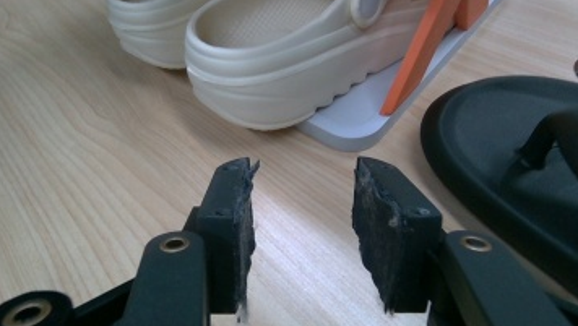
Estimate the camera's range to the point at column 562, row 143. (Unit: m) 0.151 m
please estimate depth for the point at column 70, row 175
(Unit: m) 0.226 m
How much depth separates the point at column 302, row 284 from the point at column 499, row 109 (m)? 0.030 m
What distance separates the point at column 562, row 143 from the point at column 302, row 284 (m)? 0.128 m
how far the point at column 70, row 175 from the point at column 83, row 206
(Unit: m) 0.031 m
Is the point at column 518, row 245 nearer to the camera than the point at column 323, row 195, or the other way round? The point at column 518, row 245
Checking: how far is the point at column 518, row 245 from the point at column 323, row 195 (m)? 0.095 m
distance from camera to the point at column 83, row 206 (m)? 0.210 m
